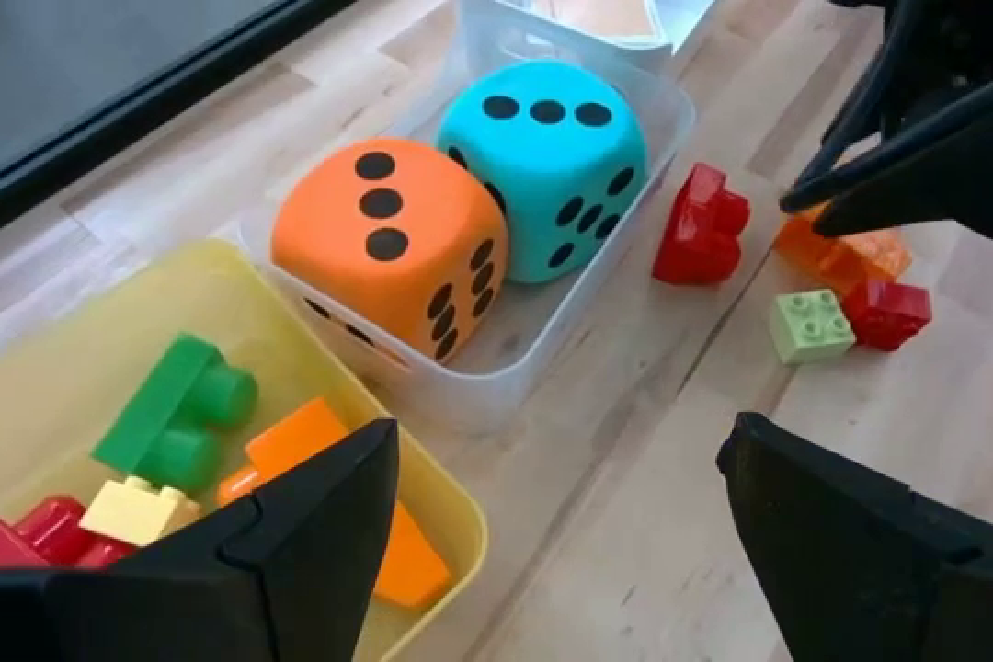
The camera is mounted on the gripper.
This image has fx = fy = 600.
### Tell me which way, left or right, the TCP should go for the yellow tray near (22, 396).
Left.

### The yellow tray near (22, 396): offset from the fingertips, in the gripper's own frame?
21.4 cm left; 5.3 cm down; 12.8 cm forward.

